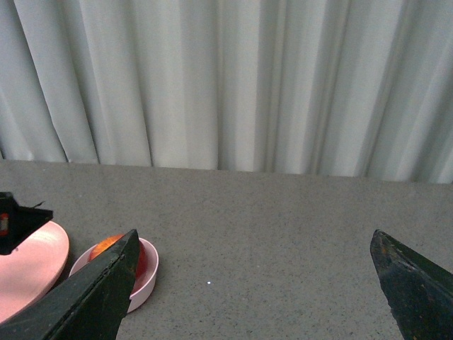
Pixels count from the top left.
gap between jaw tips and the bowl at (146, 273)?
About 364 millimetres
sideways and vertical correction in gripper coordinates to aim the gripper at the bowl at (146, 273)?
129 millimetres to the left, 267 millimetres down
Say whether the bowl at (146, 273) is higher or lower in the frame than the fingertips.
Lower
